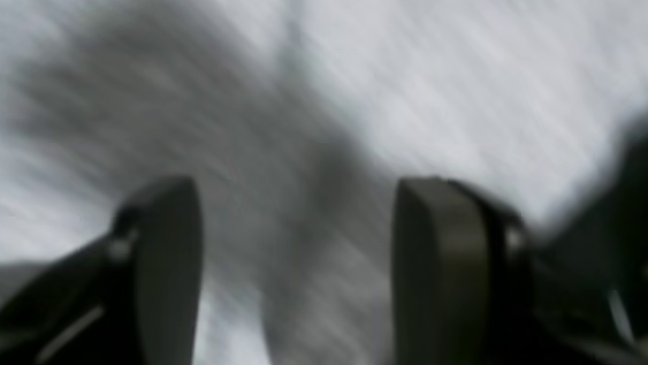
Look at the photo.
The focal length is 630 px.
What's the range from the camera to point [610, 177]?
Approximately 0.189m.
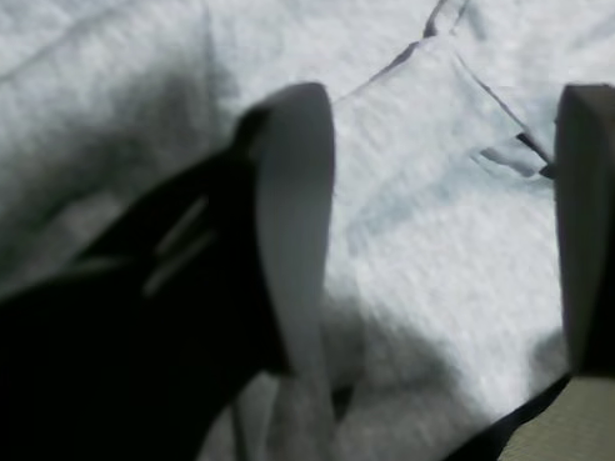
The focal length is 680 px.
What's the range from the camera to point [443, 203]?
Approximately 0.220m.
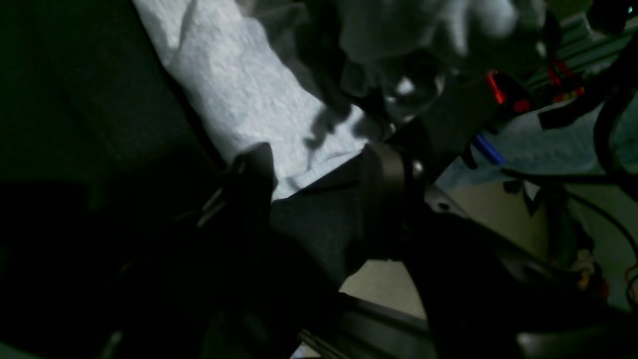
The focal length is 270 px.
What's the range from the camera to point [246, 40]?
Approximately 0.205m.
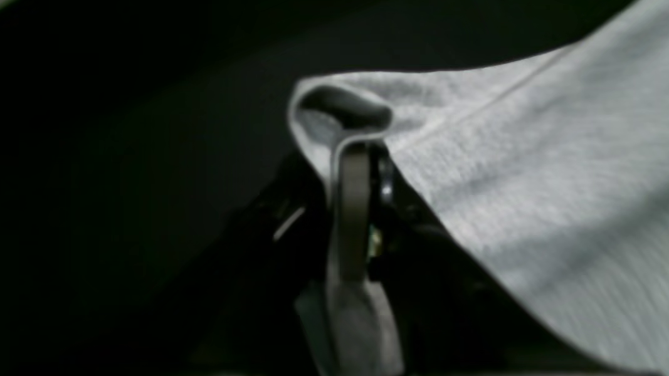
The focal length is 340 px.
What's the range from the camera to point [158, 158]?
Approximately 0.230m.
